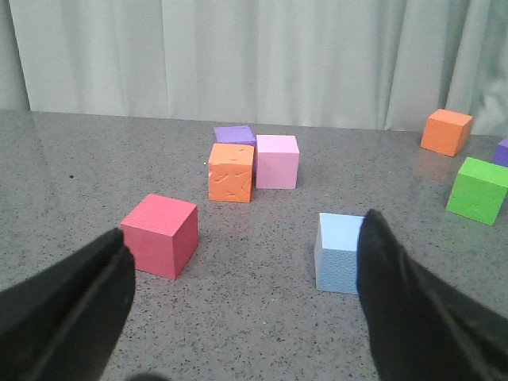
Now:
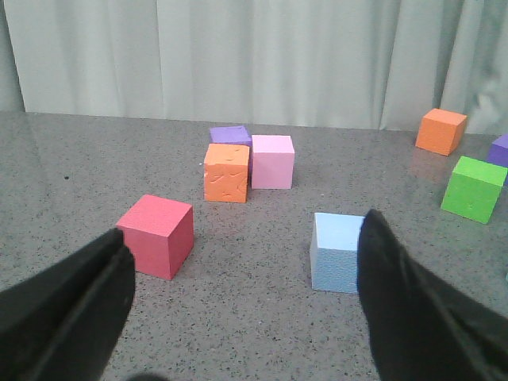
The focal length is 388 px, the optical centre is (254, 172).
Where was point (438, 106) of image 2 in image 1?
[444, 107]
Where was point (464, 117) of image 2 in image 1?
[470, 117]
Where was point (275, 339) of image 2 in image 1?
[279, 339]
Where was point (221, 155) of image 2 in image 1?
[225, 154]
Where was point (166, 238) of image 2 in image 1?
[170, 237]
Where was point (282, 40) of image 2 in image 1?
[287, 39]
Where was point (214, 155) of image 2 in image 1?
[219, 154]
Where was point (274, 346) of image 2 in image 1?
[278, 347]
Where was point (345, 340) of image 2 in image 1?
[350, 342]
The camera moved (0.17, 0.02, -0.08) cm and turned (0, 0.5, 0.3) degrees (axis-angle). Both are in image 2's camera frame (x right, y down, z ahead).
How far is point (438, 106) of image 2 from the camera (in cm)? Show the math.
In image 1: (444, 107)
Lens distortion: small
Without the rotation = (444, 107) rotated by (0, -0.5, -0.3) degrees = (439, 106)
Shift in x = 439 - 438 = 1 px, too small to triangulate
Depth: about 78.0 cm
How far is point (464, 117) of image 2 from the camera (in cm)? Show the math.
In image 1: (470, 117)
Lens distortion: small
Without the rotation = (470, 117) rotated by (0, -0.5, -0.3) degrees = (465, 116)
Shift in x = 465 - 464 = 1 px, too small to triangulate
Depth: about 70.4 cm
